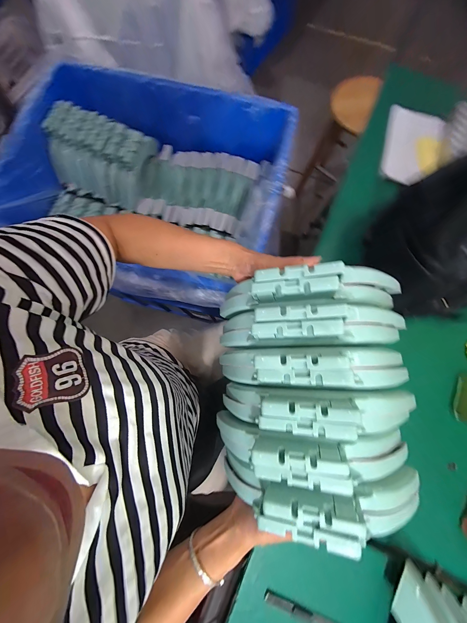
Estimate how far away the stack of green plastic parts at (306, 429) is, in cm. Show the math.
Edge pixels: (330, 261), (343, 557)
Actual size ≈ 38.0 cm
Size in the image = √((343 - 330)² + (557 - 261)²) = 296 px
Focal length ≈ 220 px
Depth = focal length × actual size / size in the image = 220 × 38.0 / 296 = 28.2 cm
